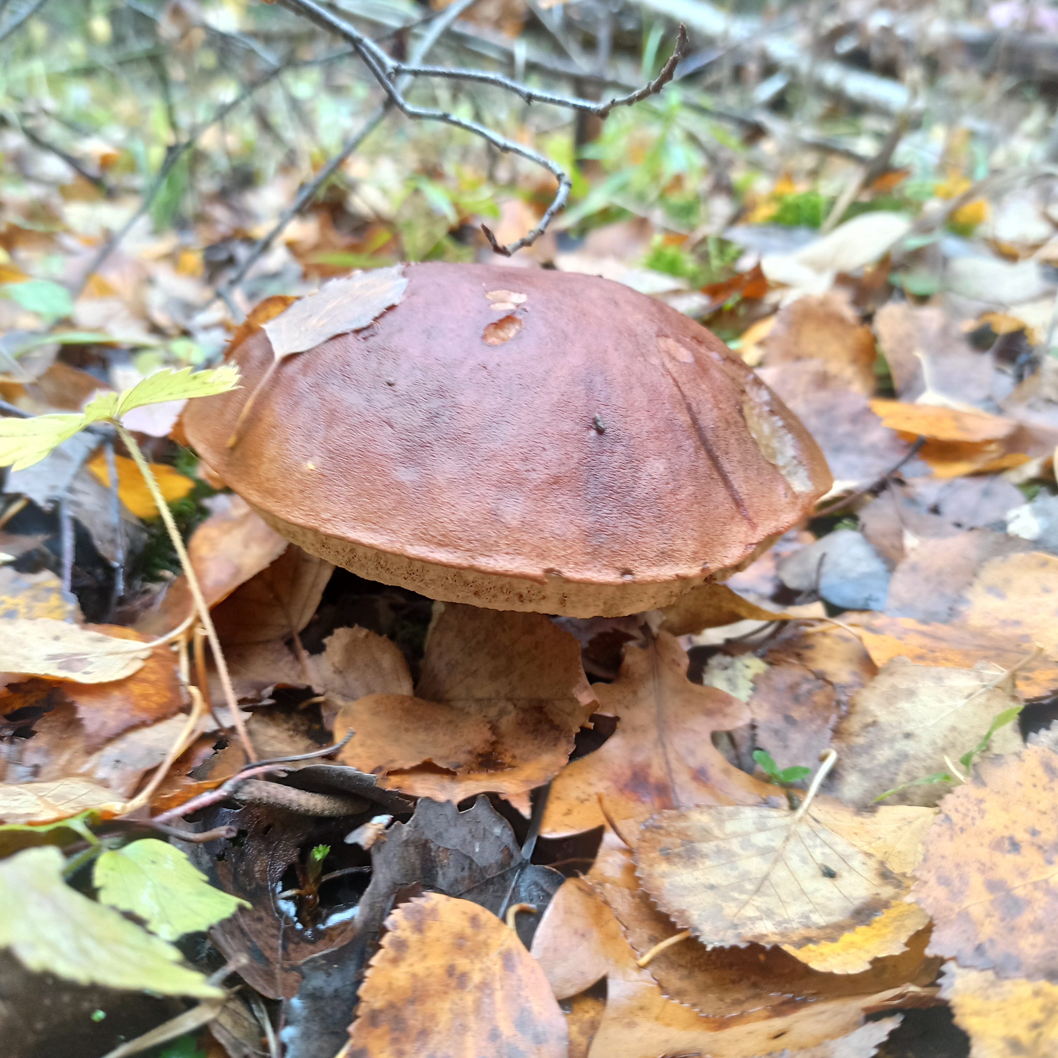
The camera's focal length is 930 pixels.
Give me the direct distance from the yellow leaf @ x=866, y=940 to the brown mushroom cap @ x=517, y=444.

About 107 mm.

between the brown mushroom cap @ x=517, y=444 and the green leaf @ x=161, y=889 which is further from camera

The brown mushroom cap.

